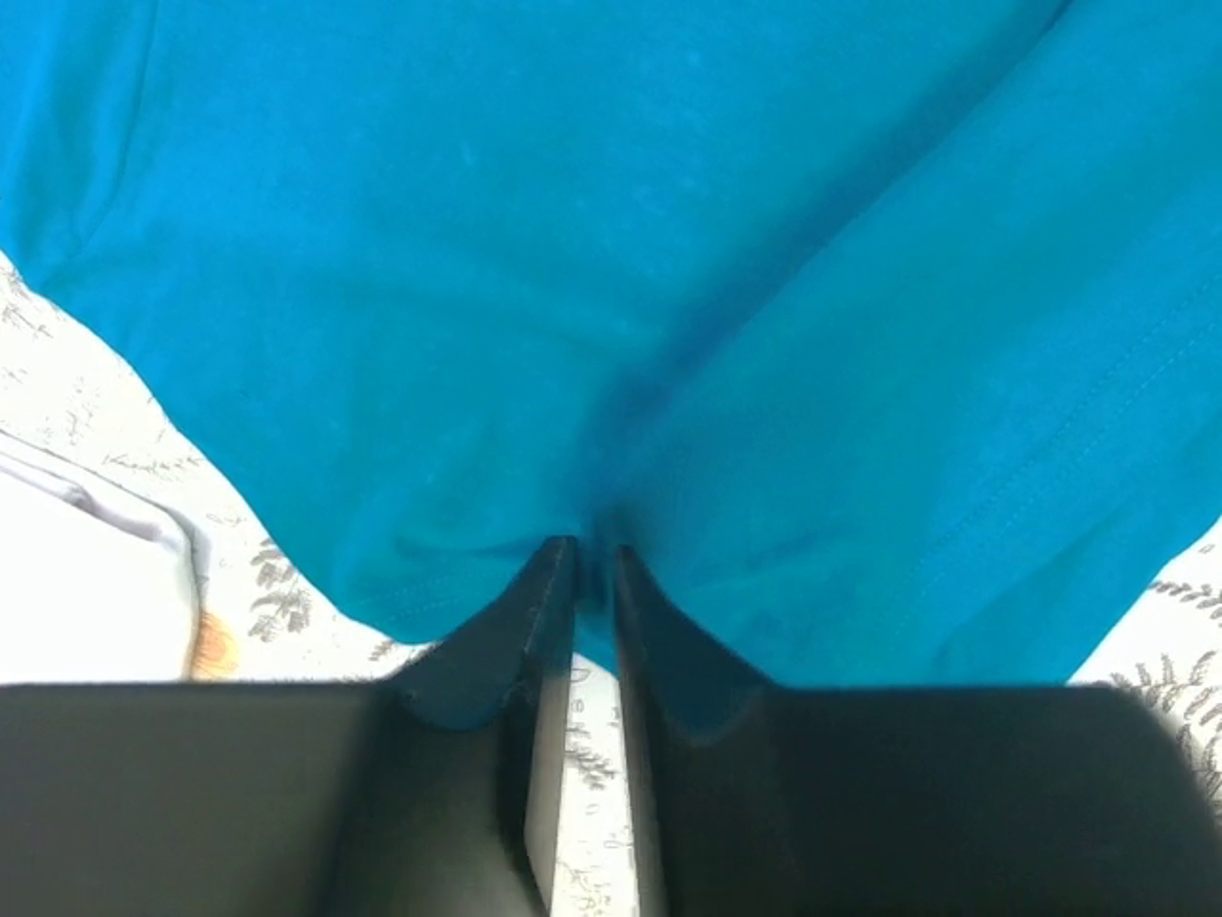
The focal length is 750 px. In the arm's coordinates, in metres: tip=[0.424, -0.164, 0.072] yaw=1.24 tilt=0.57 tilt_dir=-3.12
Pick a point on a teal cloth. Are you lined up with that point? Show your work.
Teal cloth: at (816, 300)
Where the gripper would land: (633, 473)
Offset right in the picture ≈ 0.042 m
Offset up in the picture ≈ 0.045 m
Picture right, in the arm's axes = (cos(yaw), sin(yaw)) = (cos(1.24), sin(1.24)) = (0.325, 0.946)
Picture up, in the arm's axes = (-sin(yaw), cos(yaw)) = (-0.946, 0.325)
Move = offset right × picture right + offset up × picture up = 0.042 × (0.325, 0.946) + 0.045 × (-0.946, 0.325) = (-0.029, 0.054) m
New position = tip + move = (0.424, -0.164) + (-0.029, 0.054) = (0.395, -0.110) m
Length of the move = √((-0.029)² + 0.054²) = 0.061 m
Lined up (within 0.02 m)? 0.061 ≥ 0.02, so no
